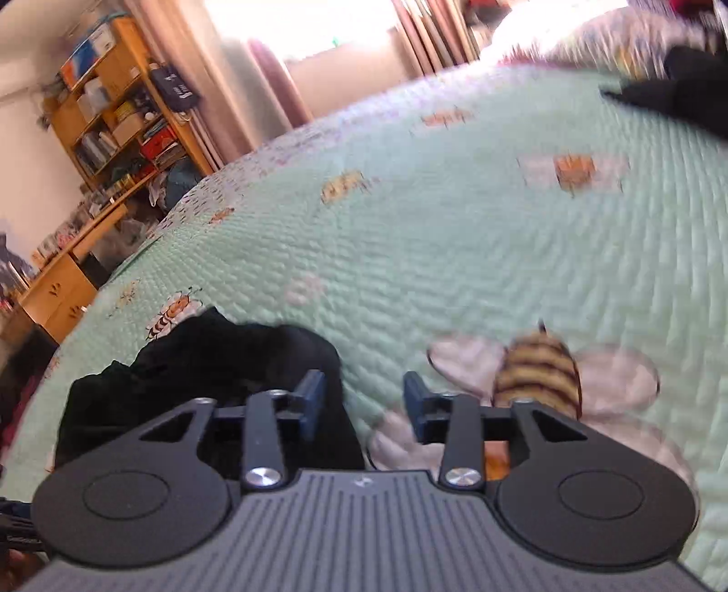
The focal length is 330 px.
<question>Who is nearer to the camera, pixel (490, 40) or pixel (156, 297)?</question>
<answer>pixel (156, 297)</answer>
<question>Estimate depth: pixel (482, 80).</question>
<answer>around 87.2 centimeters</answer>
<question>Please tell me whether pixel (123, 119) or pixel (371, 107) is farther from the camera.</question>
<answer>pixel (123, 119)</answer>
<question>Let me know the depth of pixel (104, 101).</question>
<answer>around 159.2 centimeters</answer>
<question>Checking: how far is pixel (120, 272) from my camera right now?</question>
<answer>around 92.7 centimeters</answer>
